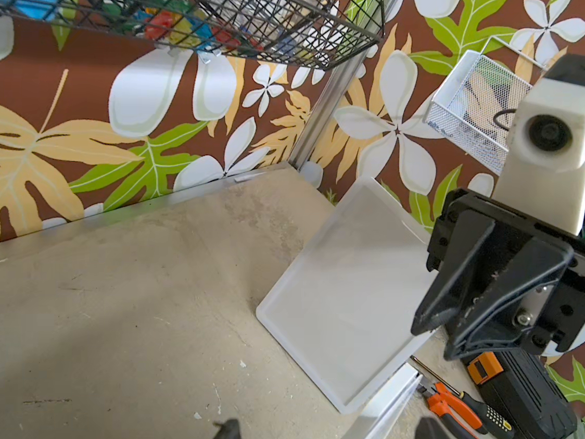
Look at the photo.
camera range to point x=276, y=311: 438 mm
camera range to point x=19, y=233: 418 mm
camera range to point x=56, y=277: 382 mm
